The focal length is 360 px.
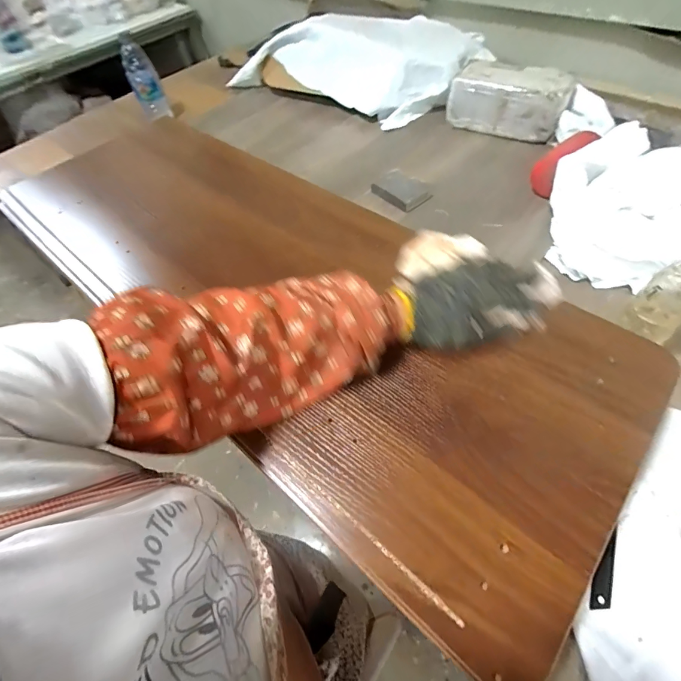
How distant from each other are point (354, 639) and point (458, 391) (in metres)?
0.439

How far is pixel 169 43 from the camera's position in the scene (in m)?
1.605

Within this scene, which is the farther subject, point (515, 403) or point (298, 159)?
point (298, 159)

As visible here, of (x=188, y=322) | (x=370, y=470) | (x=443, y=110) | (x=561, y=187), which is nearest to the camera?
(x=188, y=322)

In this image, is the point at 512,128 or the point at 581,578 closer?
the point at 581,578

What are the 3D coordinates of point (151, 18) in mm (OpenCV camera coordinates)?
(-756, -1291, 1462)

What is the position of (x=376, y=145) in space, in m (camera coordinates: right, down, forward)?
(0.085, -0.459, 0.860)

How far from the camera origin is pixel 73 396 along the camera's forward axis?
0.692ft

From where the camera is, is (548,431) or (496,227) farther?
(496,227)

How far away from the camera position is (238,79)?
1.048 m

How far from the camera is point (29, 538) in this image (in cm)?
16.8

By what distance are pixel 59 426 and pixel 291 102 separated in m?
1.014

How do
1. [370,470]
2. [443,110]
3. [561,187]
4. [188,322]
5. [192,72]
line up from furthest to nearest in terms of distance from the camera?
[192,72] → [443,110] → [561,187] → [370,470] → [188,322]

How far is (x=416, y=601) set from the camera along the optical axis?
10.86 inches

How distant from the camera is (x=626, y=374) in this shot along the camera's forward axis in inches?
14.23

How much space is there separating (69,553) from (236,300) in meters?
0.197

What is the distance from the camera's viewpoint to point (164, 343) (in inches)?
9.63

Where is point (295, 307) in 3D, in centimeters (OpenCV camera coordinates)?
(-4.1, -3.0, 33.0)

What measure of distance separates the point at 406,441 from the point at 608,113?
2.679 feet

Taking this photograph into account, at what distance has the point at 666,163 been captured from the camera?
56.3 centimetres

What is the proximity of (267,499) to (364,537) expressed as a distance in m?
1.036

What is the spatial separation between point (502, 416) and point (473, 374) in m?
0.050

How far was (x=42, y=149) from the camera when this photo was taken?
90.7 cm
